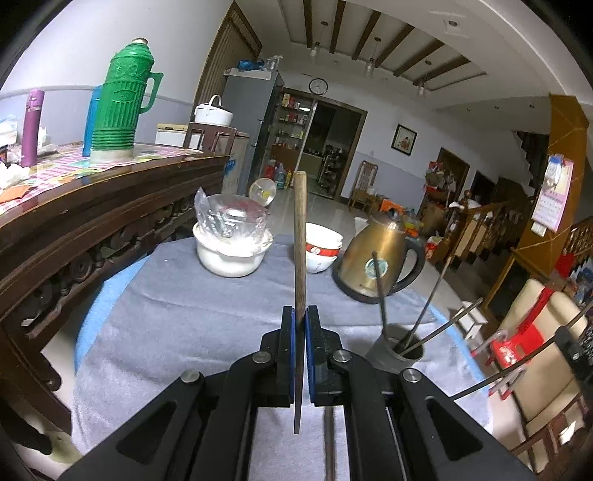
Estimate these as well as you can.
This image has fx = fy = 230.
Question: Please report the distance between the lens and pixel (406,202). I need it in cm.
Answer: Approx. 451.0 centimeters

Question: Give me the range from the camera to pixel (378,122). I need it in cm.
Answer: Approx. 386.1 centimeters

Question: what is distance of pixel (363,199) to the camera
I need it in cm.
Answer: Approx. 444.3 centimeters

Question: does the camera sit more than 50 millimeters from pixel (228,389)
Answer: Yes

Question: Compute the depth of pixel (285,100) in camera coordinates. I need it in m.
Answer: Approx. 3.911 meters

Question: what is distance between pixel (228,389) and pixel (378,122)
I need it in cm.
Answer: Approx. 498.9 centimeters

